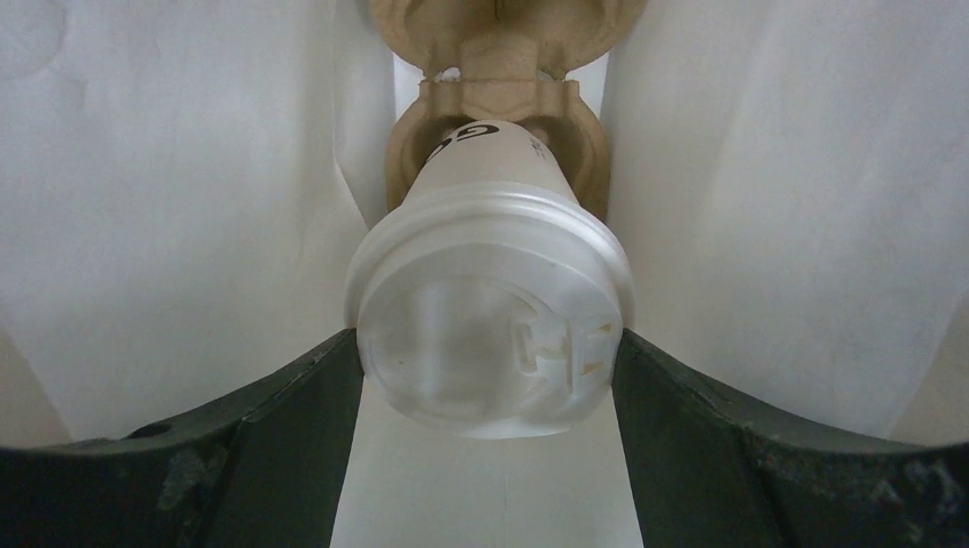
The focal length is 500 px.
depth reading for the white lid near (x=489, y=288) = 5.0 inches.
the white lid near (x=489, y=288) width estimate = 3.2 inches.
